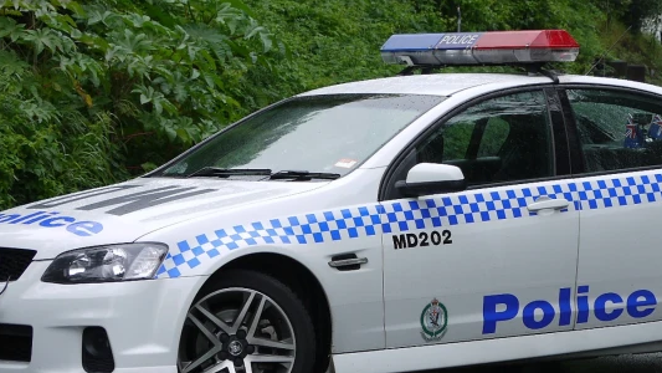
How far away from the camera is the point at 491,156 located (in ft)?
25.1

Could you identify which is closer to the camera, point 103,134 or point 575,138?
point 575,138

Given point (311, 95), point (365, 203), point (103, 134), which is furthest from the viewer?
point (103, 134)

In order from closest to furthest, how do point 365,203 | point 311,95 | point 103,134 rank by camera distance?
point 365,203
point 311,95
point 103,134

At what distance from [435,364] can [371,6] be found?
1739 cm

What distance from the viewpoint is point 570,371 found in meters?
8.53

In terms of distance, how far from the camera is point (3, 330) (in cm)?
677

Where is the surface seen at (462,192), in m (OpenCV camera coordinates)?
(0.61, 0.03, 7.40)

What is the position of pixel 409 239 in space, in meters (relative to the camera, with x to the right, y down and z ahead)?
(0.35, 0.24, 7.17)

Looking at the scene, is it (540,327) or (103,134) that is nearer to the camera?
(540,327)

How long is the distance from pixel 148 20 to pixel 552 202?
29.4 feet

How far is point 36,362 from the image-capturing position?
6669 mm

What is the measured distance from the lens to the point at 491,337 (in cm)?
739

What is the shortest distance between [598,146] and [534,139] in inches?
14.5

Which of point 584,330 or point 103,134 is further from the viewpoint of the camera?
point 103,134

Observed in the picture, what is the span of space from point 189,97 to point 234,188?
8126 mm

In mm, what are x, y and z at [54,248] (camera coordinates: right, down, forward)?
(-1155, 257, 6707)

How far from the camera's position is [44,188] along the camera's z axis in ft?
43.3

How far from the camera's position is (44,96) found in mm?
14334

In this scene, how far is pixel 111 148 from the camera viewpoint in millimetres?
14576

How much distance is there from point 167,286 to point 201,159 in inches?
61.1

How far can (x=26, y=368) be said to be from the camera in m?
6.72

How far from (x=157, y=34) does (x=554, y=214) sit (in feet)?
29.7
